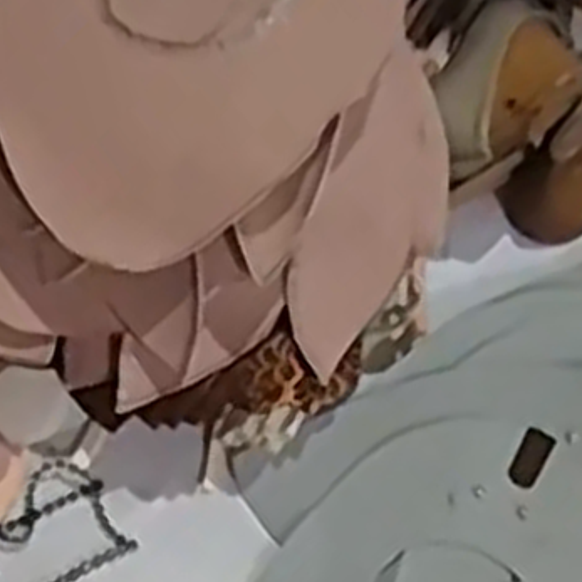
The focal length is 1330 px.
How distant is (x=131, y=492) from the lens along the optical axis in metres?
0.549

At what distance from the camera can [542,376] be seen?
22.89 inches

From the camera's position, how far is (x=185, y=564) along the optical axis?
1.743 ft

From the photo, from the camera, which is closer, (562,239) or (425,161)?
(425,161)

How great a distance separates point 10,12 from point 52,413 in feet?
0.550

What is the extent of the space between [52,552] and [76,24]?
210 millimetres

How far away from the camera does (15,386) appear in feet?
1.869

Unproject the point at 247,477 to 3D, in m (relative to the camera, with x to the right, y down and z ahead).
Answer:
(-0.018, 0.078, 0.555)

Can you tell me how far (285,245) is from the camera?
0.512m

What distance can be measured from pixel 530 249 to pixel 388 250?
5.08 inches

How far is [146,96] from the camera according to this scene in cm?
50.8

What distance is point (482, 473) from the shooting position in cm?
55.4

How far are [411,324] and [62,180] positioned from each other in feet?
0.570

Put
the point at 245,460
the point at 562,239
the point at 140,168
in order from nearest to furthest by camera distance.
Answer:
the point at 140,168 < the point at 245,460 < the point at 562,239

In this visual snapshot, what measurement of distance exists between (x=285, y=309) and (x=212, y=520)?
3.71 inches

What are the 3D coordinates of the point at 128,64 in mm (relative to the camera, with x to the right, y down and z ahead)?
(-63, -87, 514)

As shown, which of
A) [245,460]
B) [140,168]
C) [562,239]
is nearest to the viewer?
[140,168]

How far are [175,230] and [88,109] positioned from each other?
6.2 centimetres

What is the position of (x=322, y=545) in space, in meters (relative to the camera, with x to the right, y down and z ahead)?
(0.013, 0.104, 0.538)

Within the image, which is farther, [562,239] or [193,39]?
[562,239]

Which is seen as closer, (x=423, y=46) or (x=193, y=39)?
(x=193, y=39)

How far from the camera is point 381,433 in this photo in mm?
567

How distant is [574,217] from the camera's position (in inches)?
25.45
